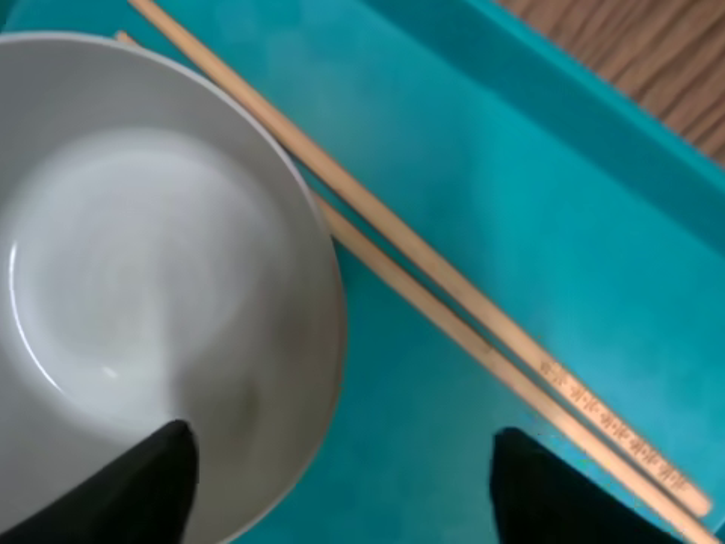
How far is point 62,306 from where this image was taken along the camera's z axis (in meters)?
0.15

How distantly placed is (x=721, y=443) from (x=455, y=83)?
14.1cm

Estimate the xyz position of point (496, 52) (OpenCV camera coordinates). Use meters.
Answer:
(0.037, -0.060, 0.136)

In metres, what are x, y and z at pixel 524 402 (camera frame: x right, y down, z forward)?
(0.051, 0.041, 0.157)

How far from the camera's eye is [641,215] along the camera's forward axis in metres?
0.15

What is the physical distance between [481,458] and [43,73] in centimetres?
16.4

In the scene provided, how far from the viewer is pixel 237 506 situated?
0.13 m

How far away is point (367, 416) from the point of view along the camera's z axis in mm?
158

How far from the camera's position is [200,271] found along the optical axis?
5.89 inches

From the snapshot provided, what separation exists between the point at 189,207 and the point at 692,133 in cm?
15.4

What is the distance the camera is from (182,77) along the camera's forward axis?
11.8cm

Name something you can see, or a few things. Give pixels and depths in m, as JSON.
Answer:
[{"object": "pale grey-blue bowl", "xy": [88, 259], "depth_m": 0.148}]

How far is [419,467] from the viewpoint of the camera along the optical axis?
16.0cm

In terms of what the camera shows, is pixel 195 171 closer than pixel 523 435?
No

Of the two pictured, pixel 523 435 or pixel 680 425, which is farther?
pixel 680 425

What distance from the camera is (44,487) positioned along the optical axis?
0.13m

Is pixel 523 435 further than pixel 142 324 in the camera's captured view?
No

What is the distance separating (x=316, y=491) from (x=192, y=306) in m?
0.07
